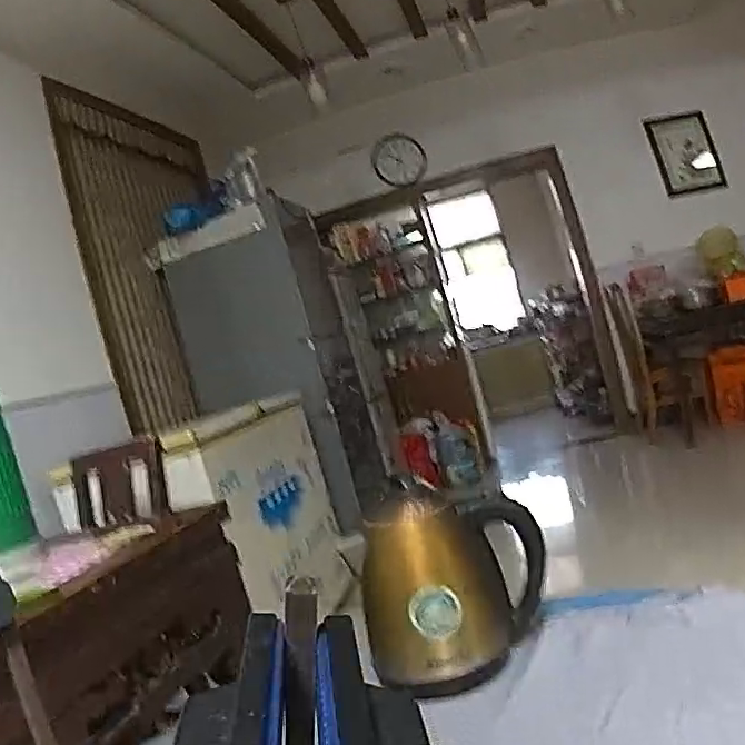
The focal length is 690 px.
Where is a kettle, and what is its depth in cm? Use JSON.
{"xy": [443, 625], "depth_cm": 67.3}
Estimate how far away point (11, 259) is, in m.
2.186
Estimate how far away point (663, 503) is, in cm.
266.1
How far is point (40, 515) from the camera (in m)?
2.063
